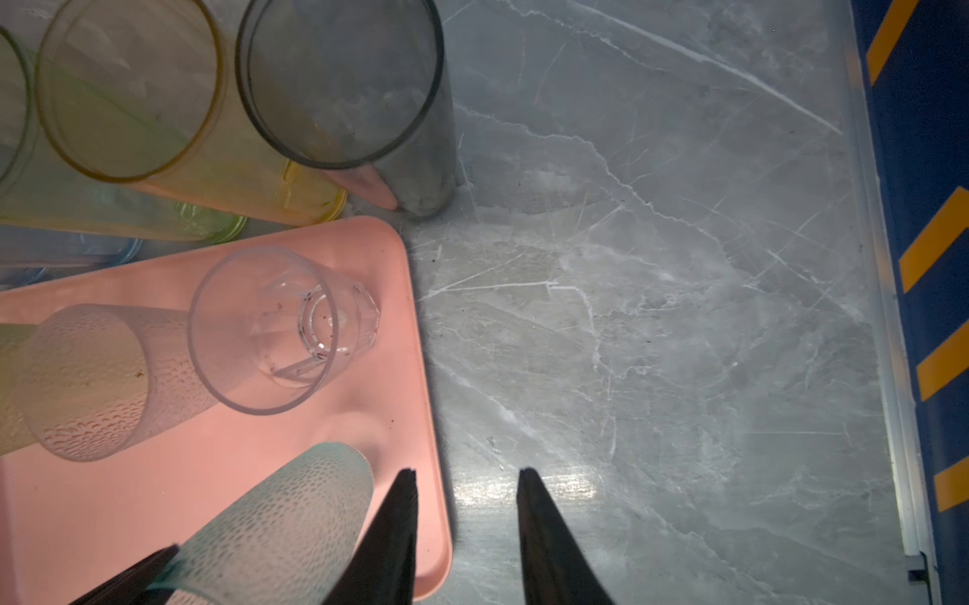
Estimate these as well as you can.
For a person standing where the camera is and facing the same way, which hand, left or right, is nearer to the frosted tumbler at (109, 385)?
Answer:
left
For a person standing where the camera is and facing the same way, which hand, left or right, is nearer to the tray at (86, 515)?
Answer:
left
Compared with the right side of the image, does the left side show more or less of the frosted tumbler?
Answer:
more
